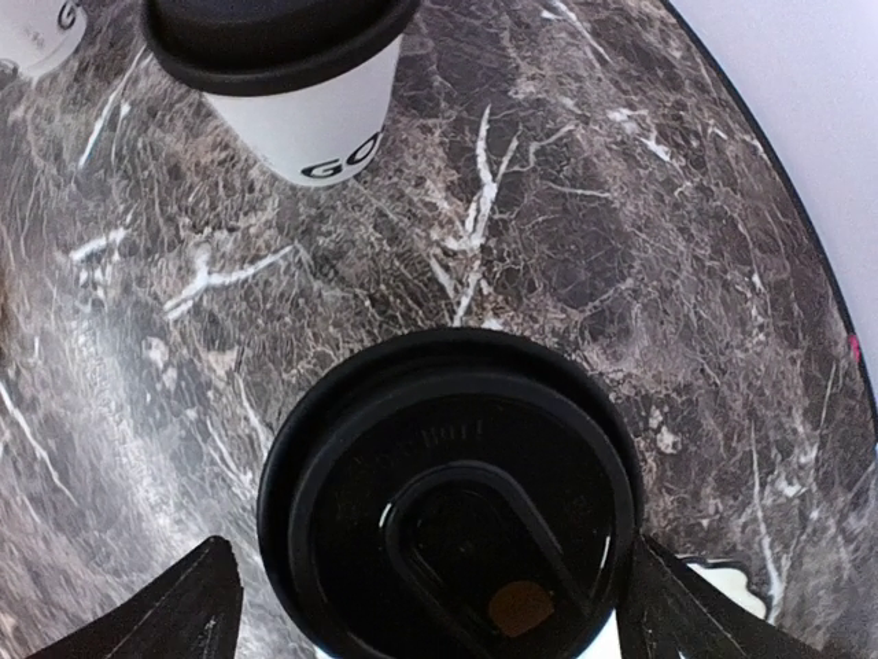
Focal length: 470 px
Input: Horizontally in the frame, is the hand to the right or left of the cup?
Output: Right.
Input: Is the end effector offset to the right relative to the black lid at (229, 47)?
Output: Yes.
